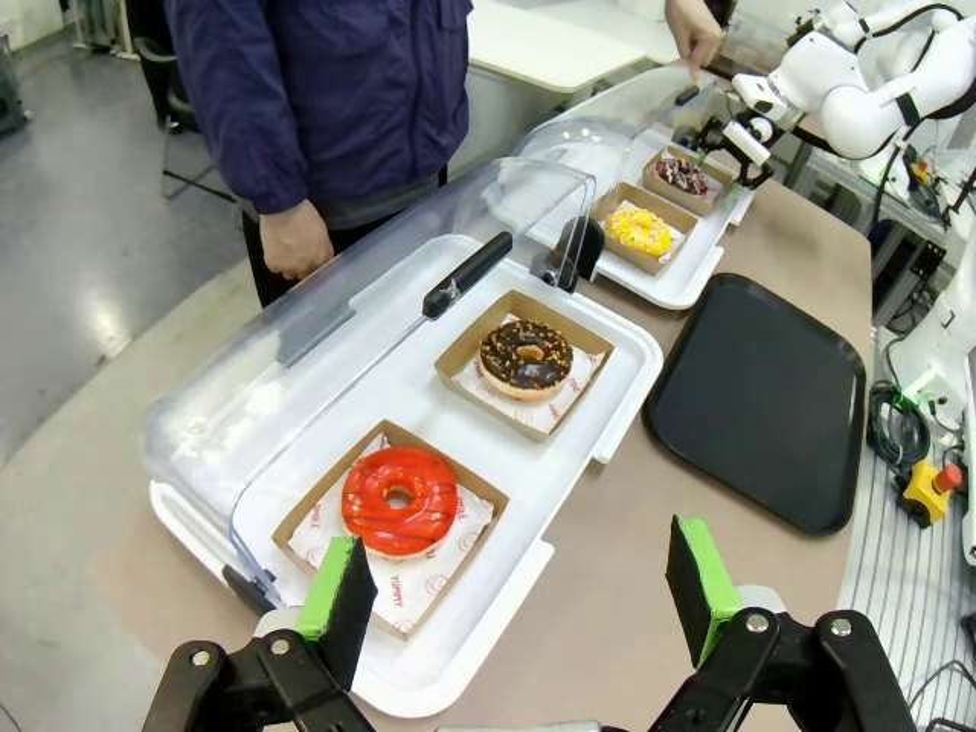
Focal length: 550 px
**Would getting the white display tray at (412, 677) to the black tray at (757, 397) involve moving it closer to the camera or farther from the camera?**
Farther

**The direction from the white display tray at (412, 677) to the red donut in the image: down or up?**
Up

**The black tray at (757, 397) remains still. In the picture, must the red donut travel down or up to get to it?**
Up

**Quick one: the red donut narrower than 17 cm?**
Yes

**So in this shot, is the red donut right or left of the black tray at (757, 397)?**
Left

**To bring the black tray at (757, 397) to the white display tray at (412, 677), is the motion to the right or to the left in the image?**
Left

